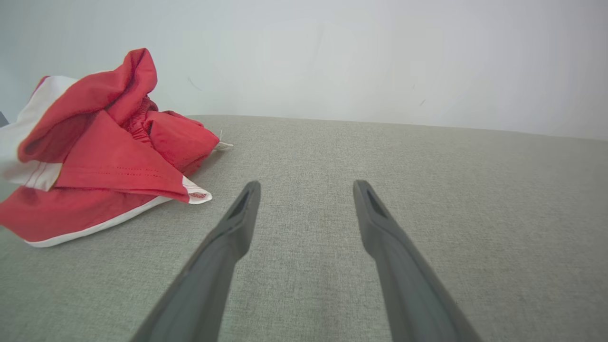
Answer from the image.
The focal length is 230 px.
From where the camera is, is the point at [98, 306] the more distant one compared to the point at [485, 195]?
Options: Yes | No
No
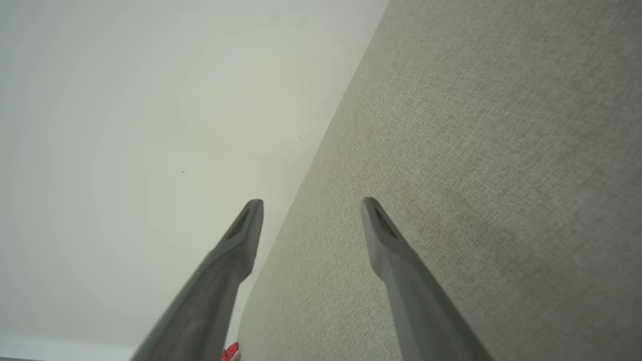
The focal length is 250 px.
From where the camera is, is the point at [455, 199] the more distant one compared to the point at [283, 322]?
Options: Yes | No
No
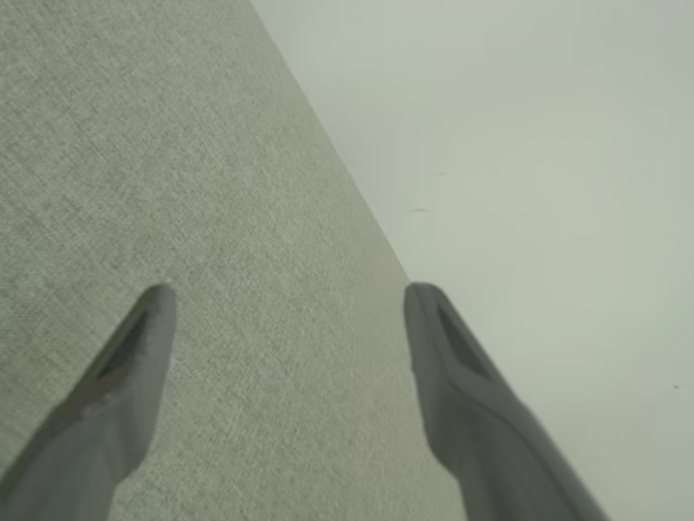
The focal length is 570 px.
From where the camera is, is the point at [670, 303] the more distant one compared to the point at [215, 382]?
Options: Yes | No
Yes
